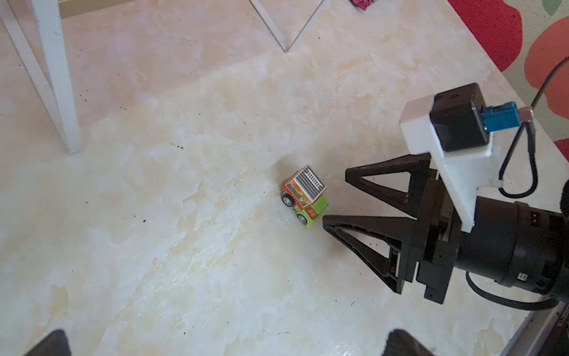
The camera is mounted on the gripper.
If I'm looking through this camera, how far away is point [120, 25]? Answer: 32.6 centimeters.
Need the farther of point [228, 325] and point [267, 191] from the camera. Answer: Point [267, 191].
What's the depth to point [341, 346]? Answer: 33.2 centimeters.
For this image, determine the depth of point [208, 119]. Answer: 34.1 centimeters.
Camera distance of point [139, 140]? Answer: 29.9 centimeters.
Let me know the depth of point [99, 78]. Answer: 29.8 centimeters.
